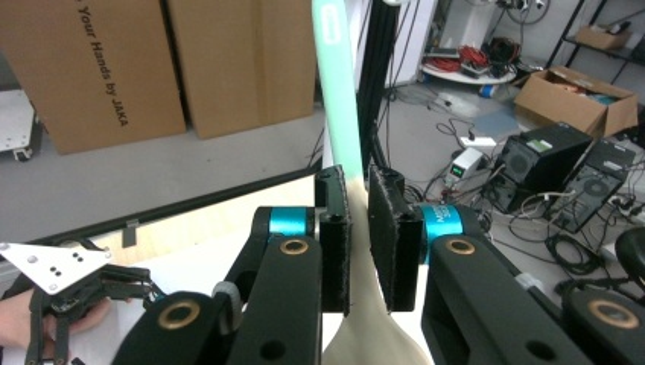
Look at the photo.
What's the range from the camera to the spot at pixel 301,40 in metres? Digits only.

1.74

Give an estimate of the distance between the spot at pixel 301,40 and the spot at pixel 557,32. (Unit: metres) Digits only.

1.99

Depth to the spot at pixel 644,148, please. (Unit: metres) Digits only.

2.05

